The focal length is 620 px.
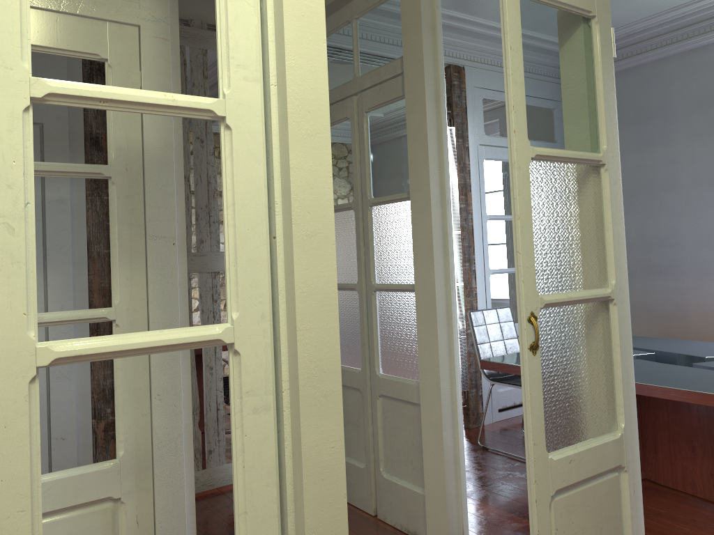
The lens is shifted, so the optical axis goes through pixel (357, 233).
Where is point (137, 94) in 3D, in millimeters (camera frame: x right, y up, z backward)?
(-394, 249, -1107)

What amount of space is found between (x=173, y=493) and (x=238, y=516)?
0.87 metres

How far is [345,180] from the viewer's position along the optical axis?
3.33m

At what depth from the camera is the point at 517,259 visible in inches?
68.1

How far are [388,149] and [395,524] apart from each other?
5.98ft

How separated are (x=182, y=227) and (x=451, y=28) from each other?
3257 mm

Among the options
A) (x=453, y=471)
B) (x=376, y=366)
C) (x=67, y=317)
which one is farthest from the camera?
(x=376, y=366)

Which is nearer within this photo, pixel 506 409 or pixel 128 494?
pixel 128 494

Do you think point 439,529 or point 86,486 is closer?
point 86,486

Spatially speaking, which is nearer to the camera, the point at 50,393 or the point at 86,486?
the point at 86,486

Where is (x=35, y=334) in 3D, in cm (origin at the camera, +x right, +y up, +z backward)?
(-52, -16, -100)

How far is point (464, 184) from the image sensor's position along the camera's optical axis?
475 cm

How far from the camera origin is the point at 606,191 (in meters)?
1.99

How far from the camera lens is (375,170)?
3110 millimetres

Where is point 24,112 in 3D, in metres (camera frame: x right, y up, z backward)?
(-0.54, 0.20, -1.00)

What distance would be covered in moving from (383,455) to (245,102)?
7.69 feet

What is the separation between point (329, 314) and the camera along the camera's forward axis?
126 centimetres

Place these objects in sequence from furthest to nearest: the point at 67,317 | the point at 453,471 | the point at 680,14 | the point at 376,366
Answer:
the point at 680,14, the point at 376,366, the point at 453,471, the point at 67,317

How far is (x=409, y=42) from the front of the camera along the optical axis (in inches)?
107

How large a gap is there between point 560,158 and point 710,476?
2263 mm

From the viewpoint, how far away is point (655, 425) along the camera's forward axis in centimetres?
340

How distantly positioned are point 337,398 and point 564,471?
0.89 meters

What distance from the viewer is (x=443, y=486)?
2.59 metres
